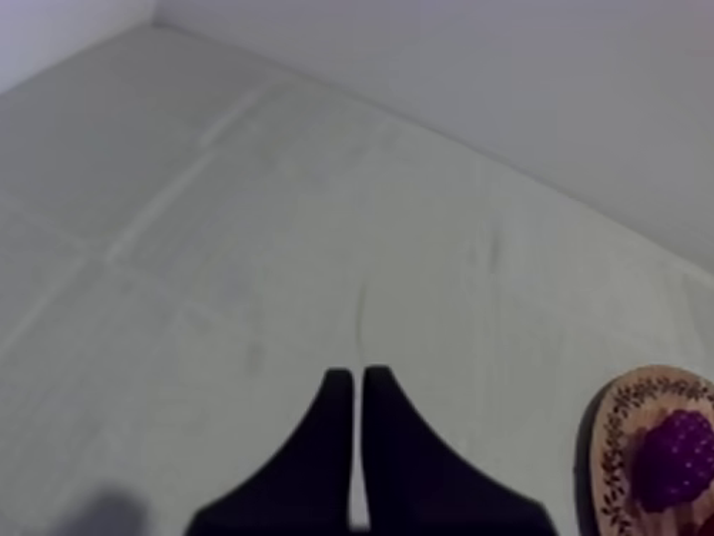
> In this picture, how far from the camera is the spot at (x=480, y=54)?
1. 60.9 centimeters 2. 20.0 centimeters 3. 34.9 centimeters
1
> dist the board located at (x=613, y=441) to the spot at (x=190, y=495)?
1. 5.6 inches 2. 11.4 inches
2
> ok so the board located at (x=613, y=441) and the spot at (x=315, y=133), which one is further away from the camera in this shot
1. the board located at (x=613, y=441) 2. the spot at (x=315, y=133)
2
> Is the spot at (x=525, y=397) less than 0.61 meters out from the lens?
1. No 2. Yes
2
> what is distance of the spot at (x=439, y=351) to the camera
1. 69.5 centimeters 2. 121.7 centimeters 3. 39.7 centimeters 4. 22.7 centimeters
3
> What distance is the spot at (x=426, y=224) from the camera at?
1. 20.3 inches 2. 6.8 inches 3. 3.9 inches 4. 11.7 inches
1
